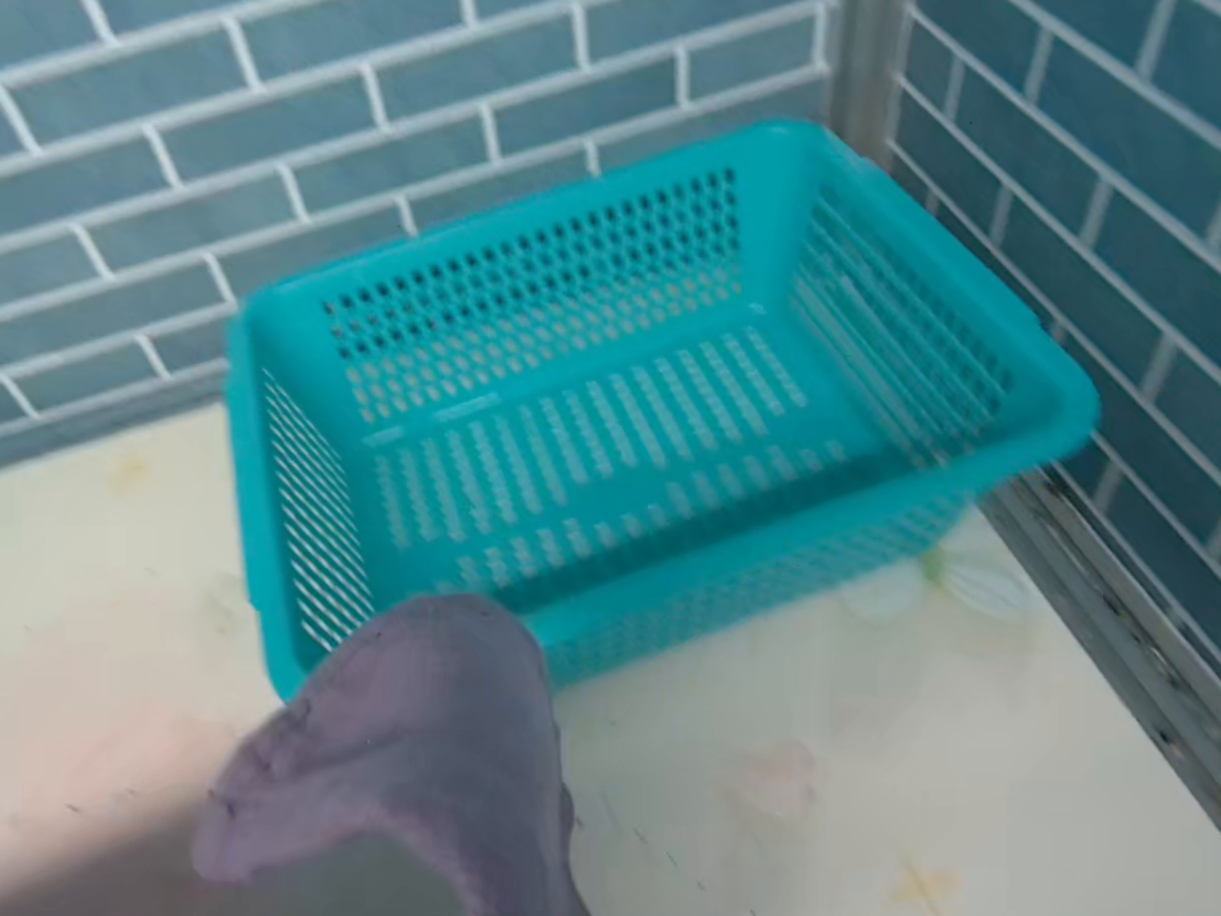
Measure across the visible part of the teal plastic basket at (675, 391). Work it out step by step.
True size ≈ 35.8 cm
Edge pixels: (244, 541), (1007, 289)
Size in pixels = √((1007 - 244)² + (541 - 289)²) = 804 px
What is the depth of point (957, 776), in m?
0.389
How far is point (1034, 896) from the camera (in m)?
0.355
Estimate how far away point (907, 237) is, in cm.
45.2
